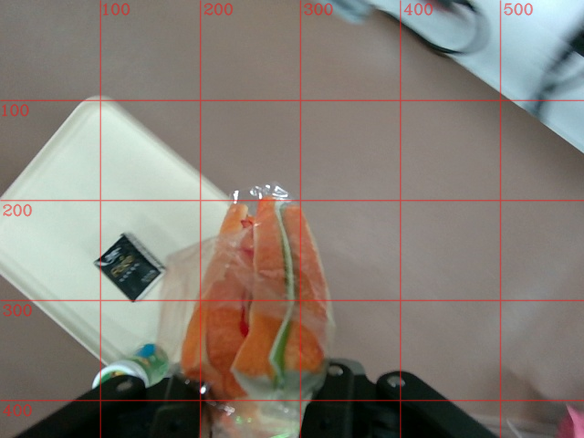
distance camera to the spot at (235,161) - 0.47 metres.
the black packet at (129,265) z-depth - 0.43 metres.
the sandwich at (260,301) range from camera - 0.12 metres.
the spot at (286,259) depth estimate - 0.14 metres.
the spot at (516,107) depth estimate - 0.46 metres.
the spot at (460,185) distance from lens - 0.46 metres.
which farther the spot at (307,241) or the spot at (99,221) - The spot at (99,221).
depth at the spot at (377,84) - 0.47 metres.
